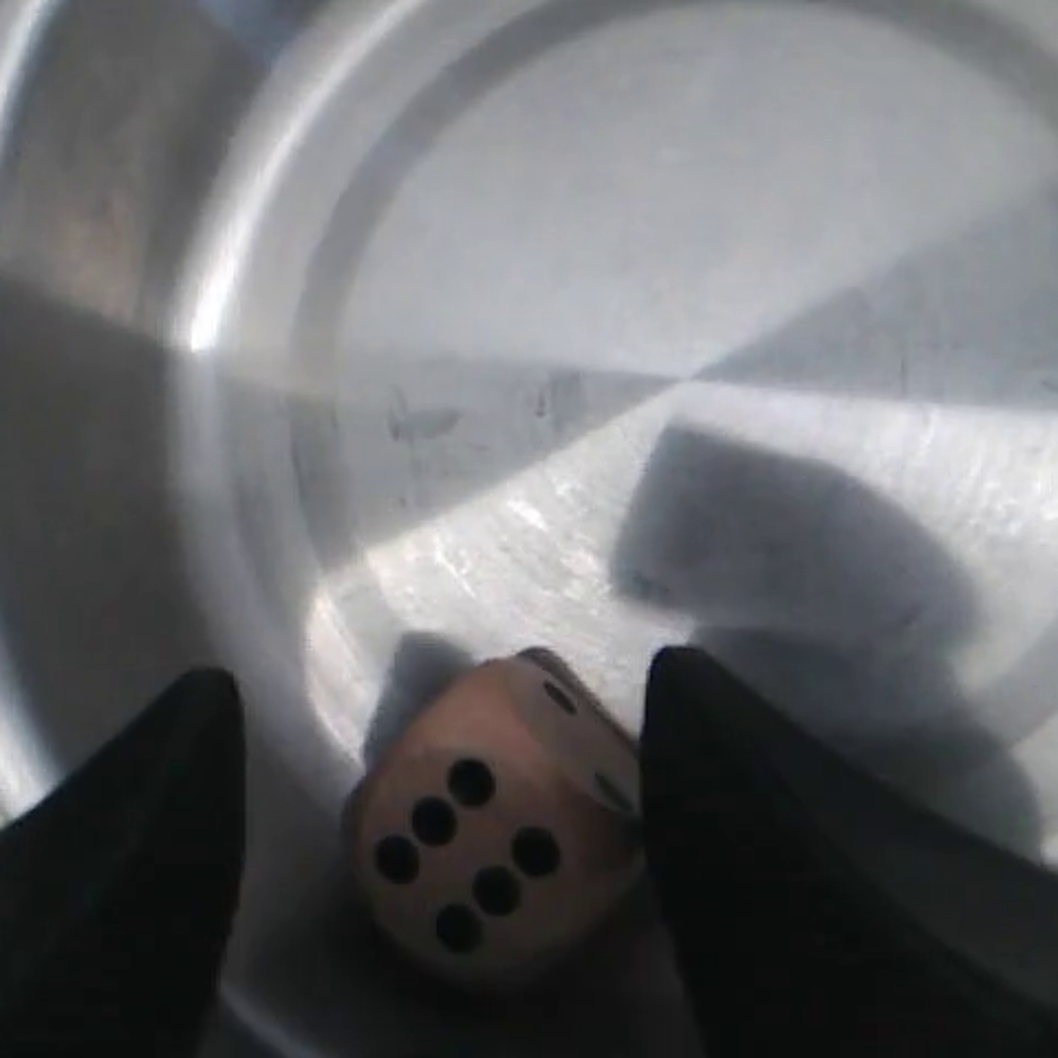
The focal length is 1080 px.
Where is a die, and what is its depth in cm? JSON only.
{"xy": [492, 827], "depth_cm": 11.6}
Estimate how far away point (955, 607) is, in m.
0.133
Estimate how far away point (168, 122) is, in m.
0.145
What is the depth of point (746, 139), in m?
0.143
